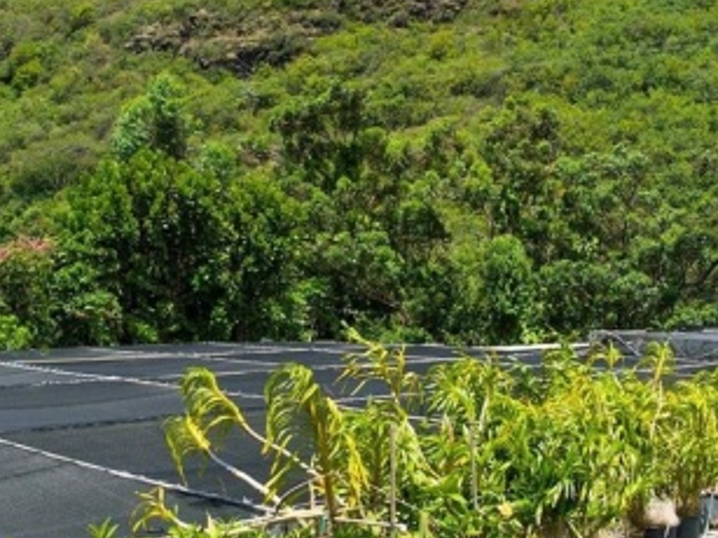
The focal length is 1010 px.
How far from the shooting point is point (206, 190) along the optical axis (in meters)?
16.2

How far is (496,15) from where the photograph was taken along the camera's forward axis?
41.6m

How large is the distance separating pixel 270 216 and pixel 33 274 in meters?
3.94

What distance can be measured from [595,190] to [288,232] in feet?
19.3

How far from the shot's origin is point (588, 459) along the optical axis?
16.5 feet

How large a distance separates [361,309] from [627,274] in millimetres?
4965

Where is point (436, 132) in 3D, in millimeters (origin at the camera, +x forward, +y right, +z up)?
(20412, 1560, 2773)

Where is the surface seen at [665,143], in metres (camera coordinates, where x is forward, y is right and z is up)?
(27.37, 8.31, 3.40)

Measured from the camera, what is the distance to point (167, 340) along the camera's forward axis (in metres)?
16.4

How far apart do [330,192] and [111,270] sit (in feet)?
17.6

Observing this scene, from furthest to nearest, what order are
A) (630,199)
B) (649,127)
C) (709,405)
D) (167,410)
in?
(649,127), (630,199), (167,410), (709,405)

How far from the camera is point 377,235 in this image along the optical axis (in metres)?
18.5

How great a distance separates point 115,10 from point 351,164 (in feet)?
102

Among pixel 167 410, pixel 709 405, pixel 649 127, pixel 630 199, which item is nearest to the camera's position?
pixel 709 405

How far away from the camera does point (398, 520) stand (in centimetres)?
441

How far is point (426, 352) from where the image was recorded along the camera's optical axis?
13.1m

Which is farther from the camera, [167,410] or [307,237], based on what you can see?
[307,237]

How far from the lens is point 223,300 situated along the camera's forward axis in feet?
54.7

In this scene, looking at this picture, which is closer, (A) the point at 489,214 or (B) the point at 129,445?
(B) the point at 129,445

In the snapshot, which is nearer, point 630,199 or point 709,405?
point 709,405

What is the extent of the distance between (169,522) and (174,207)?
12.1 meters

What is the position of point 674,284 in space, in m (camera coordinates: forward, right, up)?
(19.03, 5.96, -0.29)

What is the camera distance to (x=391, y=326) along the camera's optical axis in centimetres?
1876
